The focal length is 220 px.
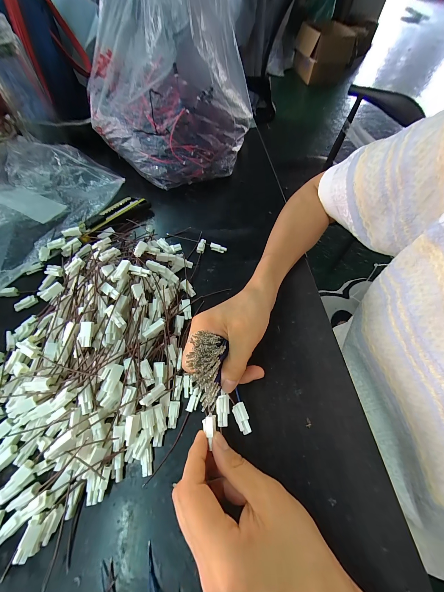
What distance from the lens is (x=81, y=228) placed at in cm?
34.1

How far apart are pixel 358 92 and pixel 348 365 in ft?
3.699

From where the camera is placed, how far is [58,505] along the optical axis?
0.617 ft

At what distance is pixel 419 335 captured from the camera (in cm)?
20.0

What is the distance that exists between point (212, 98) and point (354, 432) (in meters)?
0.520

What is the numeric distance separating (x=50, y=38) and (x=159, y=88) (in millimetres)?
272

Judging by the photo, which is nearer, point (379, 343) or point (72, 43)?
point (379, 343)

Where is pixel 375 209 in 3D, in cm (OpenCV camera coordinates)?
(17.5, -9.9, 25.5)

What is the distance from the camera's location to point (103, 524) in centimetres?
19.2

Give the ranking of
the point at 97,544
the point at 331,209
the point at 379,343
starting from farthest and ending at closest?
the point at 331,209, the point at 379,343, the point at 97,544

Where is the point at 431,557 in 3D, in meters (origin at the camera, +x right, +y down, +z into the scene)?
(0.238, 0.297, 0.254)

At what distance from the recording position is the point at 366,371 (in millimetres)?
281

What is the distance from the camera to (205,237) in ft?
1.173

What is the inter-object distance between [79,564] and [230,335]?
0.220 metres

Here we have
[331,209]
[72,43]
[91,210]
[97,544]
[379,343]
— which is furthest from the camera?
[72,43]

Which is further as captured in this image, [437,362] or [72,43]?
[72,43]

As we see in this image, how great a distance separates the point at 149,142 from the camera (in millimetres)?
368

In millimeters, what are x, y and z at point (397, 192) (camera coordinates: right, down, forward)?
(179, -106, 228)

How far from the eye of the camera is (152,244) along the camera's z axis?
31.6 centimetres

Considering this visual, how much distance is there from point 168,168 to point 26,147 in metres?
0.230

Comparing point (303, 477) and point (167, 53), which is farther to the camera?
point (167, 53)

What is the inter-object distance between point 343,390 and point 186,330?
19.6 cm

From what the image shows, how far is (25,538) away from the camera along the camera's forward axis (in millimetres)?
173
